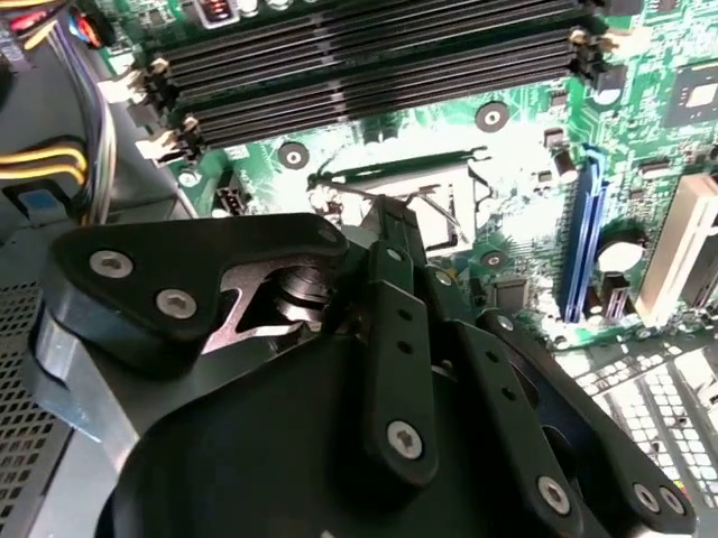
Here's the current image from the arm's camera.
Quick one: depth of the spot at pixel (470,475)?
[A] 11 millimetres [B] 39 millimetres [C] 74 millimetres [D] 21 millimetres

[C]

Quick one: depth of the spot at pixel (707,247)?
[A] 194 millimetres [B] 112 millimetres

[A]

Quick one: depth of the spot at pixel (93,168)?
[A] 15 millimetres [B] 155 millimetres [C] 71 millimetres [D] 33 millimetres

[B]

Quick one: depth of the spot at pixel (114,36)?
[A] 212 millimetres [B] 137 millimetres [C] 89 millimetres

[B]

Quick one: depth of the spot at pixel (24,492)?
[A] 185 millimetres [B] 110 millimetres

[B]

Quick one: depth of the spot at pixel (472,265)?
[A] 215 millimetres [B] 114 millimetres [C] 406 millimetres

[A]

